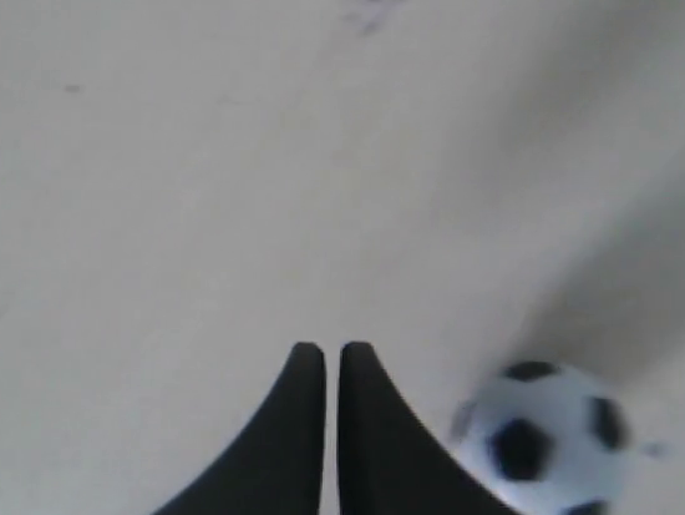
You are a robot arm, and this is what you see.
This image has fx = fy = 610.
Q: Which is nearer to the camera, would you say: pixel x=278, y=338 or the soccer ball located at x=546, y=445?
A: the soccer ball located at x=546, y=445
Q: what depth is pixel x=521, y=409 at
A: 4.7 inches
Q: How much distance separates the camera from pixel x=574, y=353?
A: 5.7 inches
